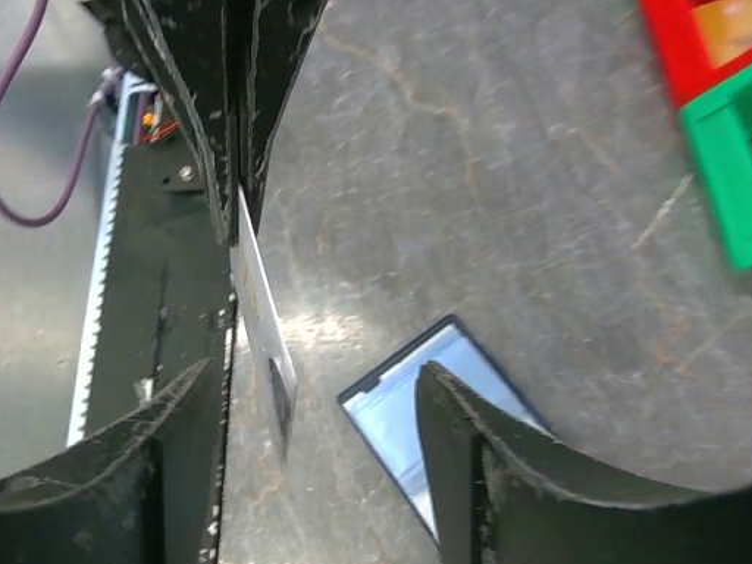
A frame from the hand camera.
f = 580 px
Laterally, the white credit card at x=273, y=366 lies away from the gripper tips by 1.1cm left.
